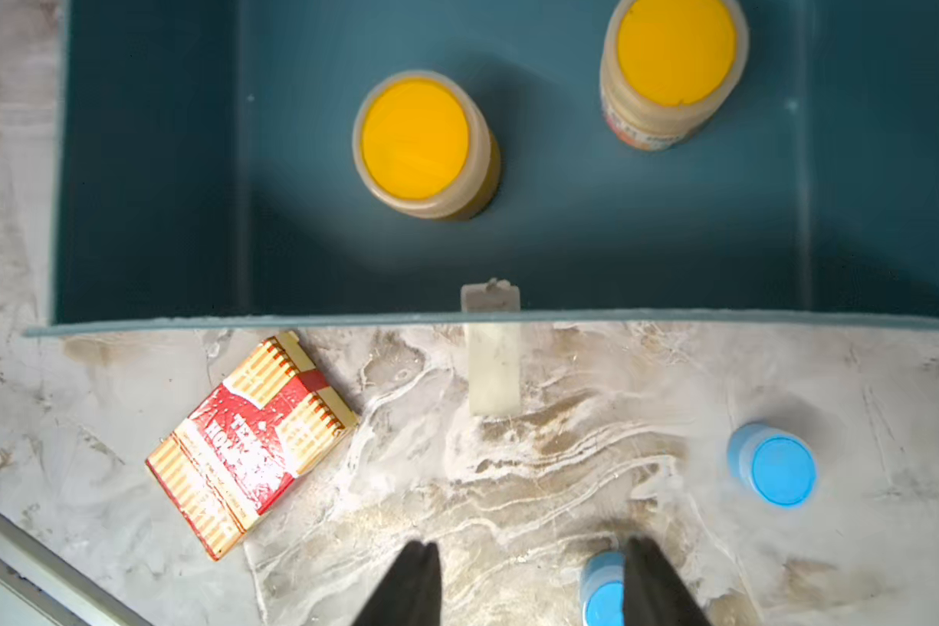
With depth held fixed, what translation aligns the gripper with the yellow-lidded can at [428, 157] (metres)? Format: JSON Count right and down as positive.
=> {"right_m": -0.027, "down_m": -0.054}
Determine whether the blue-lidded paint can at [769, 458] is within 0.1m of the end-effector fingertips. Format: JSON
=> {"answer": false}
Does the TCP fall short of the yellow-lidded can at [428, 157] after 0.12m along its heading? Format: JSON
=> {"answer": false}
